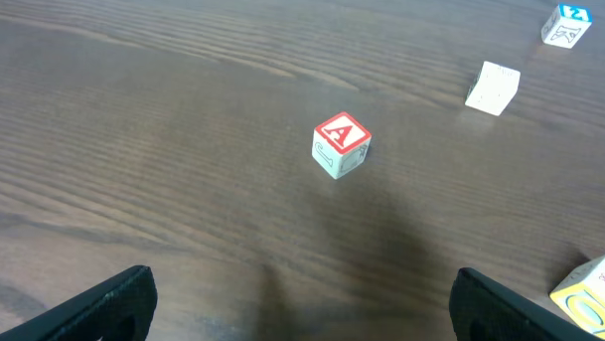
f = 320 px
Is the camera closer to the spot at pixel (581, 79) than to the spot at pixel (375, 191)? Nope
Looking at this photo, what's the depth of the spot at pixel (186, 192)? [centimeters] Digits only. 22.8
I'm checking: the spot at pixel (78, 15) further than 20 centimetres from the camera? Yep
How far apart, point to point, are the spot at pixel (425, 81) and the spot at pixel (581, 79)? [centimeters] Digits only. 16.0
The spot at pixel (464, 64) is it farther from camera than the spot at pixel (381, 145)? Yep
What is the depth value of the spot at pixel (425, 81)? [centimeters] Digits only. 30.6
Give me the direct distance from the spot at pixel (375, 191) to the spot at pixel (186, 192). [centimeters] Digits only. 13.5
